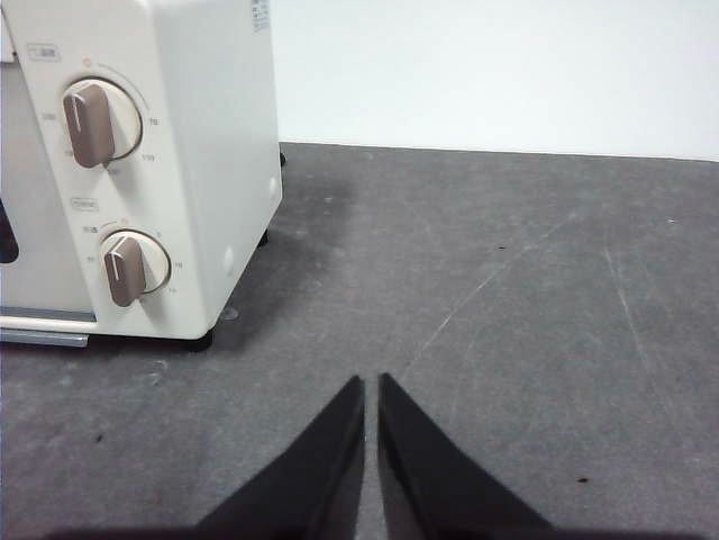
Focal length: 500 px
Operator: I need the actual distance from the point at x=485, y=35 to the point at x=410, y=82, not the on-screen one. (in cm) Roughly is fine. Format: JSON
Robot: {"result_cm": 11}
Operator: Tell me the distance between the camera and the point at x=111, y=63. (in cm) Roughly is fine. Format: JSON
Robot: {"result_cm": 22}
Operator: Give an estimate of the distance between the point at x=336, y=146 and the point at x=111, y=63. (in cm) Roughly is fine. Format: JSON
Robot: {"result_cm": 49}
